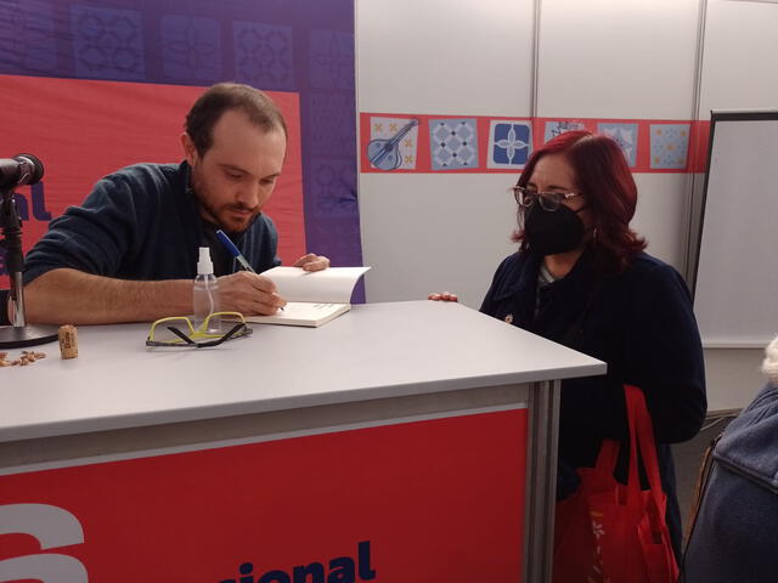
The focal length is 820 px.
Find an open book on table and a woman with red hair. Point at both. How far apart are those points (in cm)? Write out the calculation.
Open book on table: at (311, 294), depth ≈ 135.2 cm
Woman with red hair: at (602, 306), depth ≈ 128.2 cm
Difference across the image ≈ 46.1 cm
Depth difference = 135.2 − 128.2 = 7.0 cm
Straight-line distance = √(difference across the image² + depth difference²) = √(46.1² + 7.0²) = 46.6 cm
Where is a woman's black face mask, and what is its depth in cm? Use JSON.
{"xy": [553, 230], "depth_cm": 133.0}
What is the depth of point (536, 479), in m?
1.057
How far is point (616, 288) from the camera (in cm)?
128.1
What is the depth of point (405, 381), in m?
0.962
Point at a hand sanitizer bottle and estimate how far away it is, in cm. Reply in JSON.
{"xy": [206, 294], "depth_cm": 119.9}
